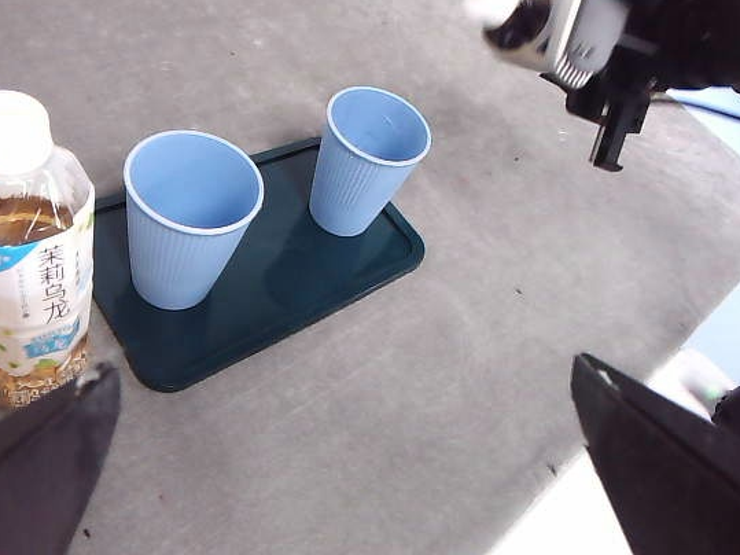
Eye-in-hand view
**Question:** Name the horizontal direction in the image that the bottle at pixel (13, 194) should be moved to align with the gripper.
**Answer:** right

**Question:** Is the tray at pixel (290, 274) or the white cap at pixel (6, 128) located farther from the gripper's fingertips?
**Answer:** the tray

